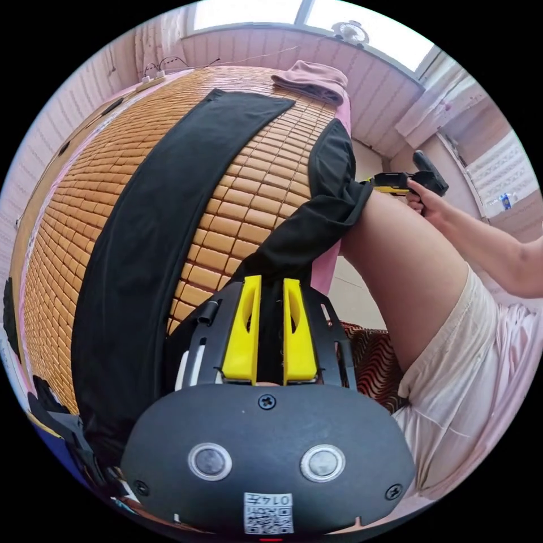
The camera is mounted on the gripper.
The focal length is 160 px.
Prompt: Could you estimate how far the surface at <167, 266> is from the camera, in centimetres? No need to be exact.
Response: About 16 cm

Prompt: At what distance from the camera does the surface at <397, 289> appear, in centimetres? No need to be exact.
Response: About 17 cm

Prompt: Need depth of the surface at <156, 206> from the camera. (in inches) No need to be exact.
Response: About 7 in

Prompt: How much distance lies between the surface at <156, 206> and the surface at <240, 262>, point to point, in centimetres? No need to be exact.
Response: About 15 cm

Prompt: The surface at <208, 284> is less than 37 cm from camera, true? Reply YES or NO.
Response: YES

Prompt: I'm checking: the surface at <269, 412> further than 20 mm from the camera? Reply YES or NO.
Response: YES

